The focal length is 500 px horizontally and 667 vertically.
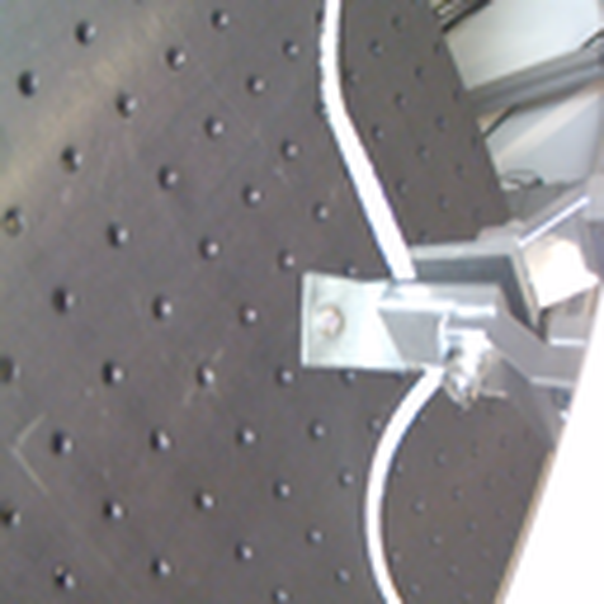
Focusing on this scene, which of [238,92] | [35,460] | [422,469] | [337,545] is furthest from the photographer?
[422,469]

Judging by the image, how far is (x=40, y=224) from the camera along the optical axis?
142 millimetres

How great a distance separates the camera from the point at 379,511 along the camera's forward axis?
226mm

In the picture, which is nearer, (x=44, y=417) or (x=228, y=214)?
(x=44, y=417)

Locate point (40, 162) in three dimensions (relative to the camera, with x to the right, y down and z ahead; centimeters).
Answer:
(-8.2, -3.3, 14.2)

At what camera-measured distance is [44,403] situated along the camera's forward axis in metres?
0.141

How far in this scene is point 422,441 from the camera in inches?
9.65

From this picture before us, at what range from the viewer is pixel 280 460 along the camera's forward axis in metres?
0.194

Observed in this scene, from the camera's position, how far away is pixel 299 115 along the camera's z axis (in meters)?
0.204

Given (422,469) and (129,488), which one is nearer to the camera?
(129,488)

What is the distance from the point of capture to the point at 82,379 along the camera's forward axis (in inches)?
5.87

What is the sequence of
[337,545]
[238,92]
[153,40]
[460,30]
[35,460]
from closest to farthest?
[35,460] → [153,40] → [238,92] → [337,545] → [460,30]

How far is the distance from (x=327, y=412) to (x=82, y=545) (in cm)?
10.7

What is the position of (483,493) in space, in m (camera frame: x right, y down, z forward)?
(0.114, 0.088, 0.280)

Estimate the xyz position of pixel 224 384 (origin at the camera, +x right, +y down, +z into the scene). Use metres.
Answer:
(-0.027, 0.023, 0.180)

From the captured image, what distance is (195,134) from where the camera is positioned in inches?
6.91

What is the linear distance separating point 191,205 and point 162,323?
0.033m

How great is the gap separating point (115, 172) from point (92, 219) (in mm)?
15

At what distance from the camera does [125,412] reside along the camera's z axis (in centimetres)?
15.7

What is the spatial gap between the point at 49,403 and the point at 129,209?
55 millimetres

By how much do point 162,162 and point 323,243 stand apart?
74 millimetres

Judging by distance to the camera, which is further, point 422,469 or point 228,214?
point 422,469

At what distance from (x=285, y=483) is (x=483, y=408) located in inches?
5.69
